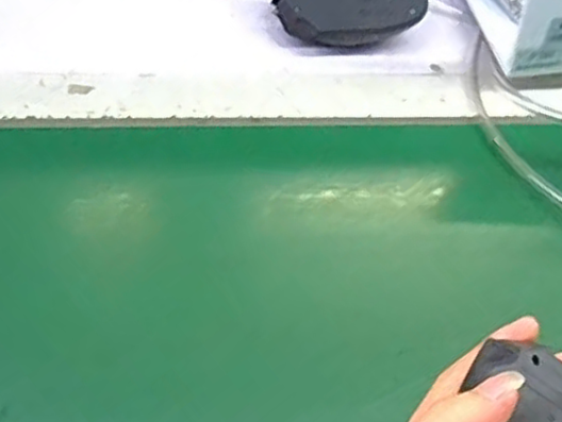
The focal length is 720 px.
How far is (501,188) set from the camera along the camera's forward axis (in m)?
0.51

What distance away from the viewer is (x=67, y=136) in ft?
1.65

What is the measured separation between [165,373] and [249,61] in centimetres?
27.6

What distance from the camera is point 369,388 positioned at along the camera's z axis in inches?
16.15

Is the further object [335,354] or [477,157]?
[477,157]

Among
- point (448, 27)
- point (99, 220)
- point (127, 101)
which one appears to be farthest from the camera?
point (448, 27)

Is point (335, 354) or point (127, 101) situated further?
point (127, 101)

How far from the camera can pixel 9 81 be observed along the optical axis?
1.738 ft

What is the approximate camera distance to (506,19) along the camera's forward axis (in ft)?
1.96

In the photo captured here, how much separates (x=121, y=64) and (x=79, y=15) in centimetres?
7.4

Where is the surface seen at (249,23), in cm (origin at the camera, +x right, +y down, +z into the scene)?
(-2.6, -15.6, 60.6)

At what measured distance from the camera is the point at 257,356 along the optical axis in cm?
41.3

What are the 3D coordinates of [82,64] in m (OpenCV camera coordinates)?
(-0.152, -0.112, 0.554)

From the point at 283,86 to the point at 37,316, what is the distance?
258 mm

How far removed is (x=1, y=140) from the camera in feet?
1.62

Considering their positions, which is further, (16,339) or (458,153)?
(458,153)

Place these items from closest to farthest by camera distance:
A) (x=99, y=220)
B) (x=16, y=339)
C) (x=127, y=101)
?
(x=16, y=339), (x=99, y=220), (x=127, y=101)

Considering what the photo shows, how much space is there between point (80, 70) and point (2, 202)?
0.448 ft

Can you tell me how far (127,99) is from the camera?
530 mm

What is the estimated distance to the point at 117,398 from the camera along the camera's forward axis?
386 mm

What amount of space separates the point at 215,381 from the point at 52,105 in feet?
0.80

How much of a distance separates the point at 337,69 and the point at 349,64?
1.3cm

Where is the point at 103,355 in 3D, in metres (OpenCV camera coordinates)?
(-0.099, 0.081, 0.398)
